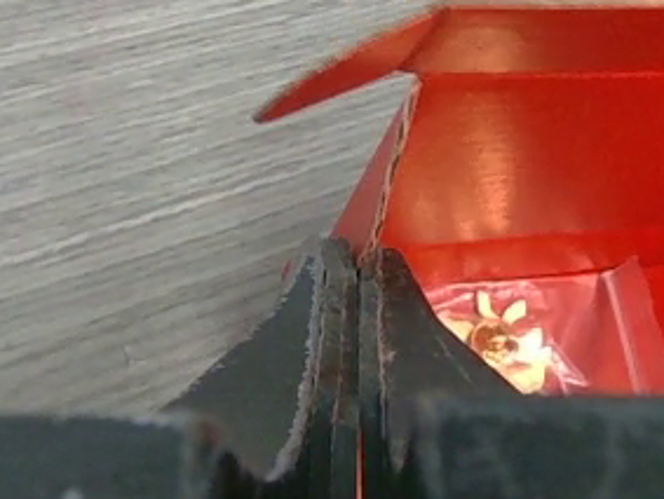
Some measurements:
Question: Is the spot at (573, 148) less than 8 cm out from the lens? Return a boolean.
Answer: False

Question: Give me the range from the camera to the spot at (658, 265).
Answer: 22.9 cm

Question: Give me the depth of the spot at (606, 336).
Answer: 22.3 cm

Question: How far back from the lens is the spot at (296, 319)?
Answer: 11.2 cm

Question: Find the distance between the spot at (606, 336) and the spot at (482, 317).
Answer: 3.2 cm

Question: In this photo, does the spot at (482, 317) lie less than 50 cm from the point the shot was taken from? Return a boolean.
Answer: True

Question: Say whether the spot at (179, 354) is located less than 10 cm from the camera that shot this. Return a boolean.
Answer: False

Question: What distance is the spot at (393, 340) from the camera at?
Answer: 10.4 cm

